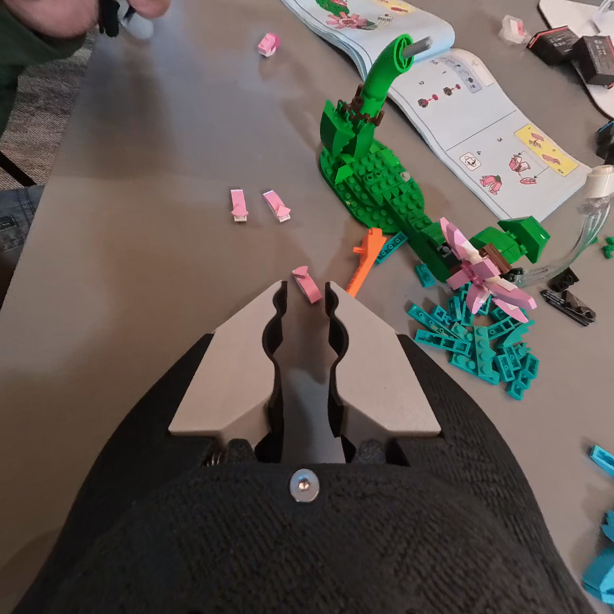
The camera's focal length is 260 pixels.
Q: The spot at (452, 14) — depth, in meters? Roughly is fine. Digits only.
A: 0.30
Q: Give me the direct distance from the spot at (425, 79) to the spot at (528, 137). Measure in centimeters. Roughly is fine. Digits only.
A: 11
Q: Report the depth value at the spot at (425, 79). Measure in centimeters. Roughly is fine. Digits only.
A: 24
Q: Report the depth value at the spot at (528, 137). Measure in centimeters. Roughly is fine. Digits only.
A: 25
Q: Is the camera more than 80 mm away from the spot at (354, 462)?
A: No
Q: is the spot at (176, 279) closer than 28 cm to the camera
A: Yes
